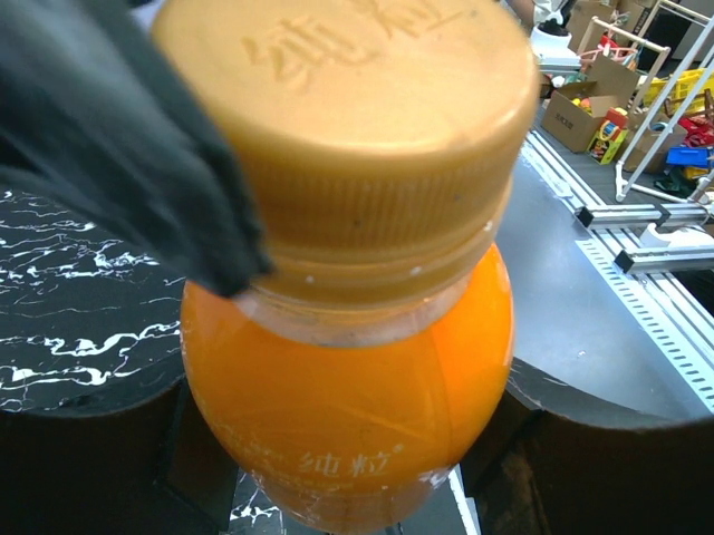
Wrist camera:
Measured from the camera, pixel x=591, y=103 sits behind pixel x=397, y=395 by 2594 mm.
The straight-line distance between pixel x=536, y=353 and pixel x=580, y=504 is 523 mm.
Taking pixel x=580, y=504 as the reference, pixel x=175, y=382 is farther away by 22 mm.
The estimated depth of pixel x=632, y=21 from the camera is 2911 mm.
